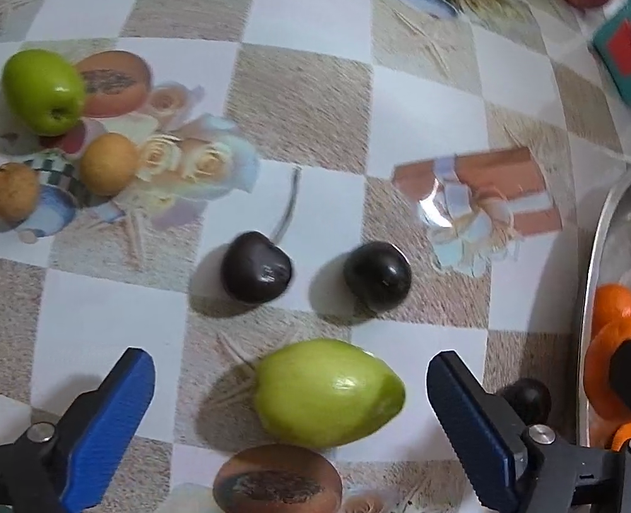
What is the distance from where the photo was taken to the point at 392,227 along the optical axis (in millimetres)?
166

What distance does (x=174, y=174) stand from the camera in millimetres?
154

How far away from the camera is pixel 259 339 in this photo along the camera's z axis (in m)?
0.15

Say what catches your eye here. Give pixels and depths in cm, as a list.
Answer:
- small green apple [45, 91]: 12.1 cm
- pale green fruit [330, 392]: 11.7 cm

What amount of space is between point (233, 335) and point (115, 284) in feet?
0.17

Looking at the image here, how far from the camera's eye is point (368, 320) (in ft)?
0.52

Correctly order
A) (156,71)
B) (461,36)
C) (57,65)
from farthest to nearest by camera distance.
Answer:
1. (461,36)
2. (156,71)
3. (57,65)

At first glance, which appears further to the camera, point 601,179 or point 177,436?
point 601,179

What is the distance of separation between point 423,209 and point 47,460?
0.17 metres

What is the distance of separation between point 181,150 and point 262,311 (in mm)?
77

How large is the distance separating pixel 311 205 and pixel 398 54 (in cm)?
9.9

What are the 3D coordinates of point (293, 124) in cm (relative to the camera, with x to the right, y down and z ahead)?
(-0.9, -5.9, 16.7)

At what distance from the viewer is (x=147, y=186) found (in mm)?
152

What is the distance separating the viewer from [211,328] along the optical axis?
14.6cm

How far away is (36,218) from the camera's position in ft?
0.46

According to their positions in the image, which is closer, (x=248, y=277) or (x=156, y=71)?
(x=248, y=277)

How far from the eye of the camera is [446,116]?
181 millimetres

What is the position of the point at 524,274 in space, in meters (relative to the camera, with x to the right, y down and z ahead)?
(0.106, 0.010, 0.175)
